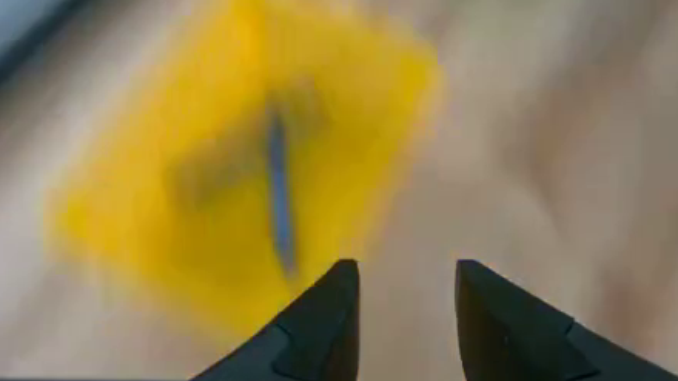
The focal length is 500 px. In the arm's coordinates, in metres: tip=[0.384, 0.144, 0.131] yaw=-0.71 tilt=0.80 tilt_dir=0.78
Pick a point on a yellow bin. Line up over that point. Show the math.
Yellow bin: at (164, 209)
Spot straight below the gripper: (365, 367)
Error right in the picture ≈ -0.100 m
Error up in the picture ≈ 0.071 m
Picture right, in the arm's axes = (cos(yaw), sin(yaw)) = (cos(-0.71), sin(-0.71)) = (0.758, -0.652)
Picture up, in the arm's axes = (-sin(yaw), cos(yaw)) = (0.652, 0.758)
Move = error right × picture right + error up × picture up = -0.100 × (0.758, -0.652) + 0.071 × (0.652, 0.758) = (-0.030, 0.119) m
Target = tip + move = (0.384, 0.144) + (-0.030, 0.119) = (0.354, 0.263) m
Length of the move = √((-0.030)² + 0.119²) = 0.123 m
Lined up already (within 0.02 m)? 0.123 ≥ 0.02, so no
